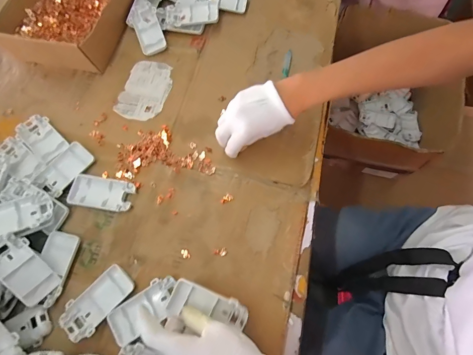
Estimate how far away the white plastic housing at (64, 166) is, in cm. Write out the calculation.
Opposite edges: (44, 190), (86, 149)
Actual span ≈ 9.2 cm
Span in the image = sqrt((86 - 44)^2 + (190 - 149)^2) = 59 px
Focal length ≈ 310 px
Depth = focal length * actual span / span in the image = 310 * 9.2 / 59 = 48.3 cm
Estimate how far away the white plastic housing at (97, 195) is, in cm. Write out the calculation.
Opposite edges: (68, 192), (132, 203)
Actual span ≈ 9.9 cm
Span in the image = sqrt((132 - 68)^2 + (203 - 192)^2) = 65 px
Depth = focal length * actual span / span in the image = 310 * 9.9 / 65 = 47.2 cm
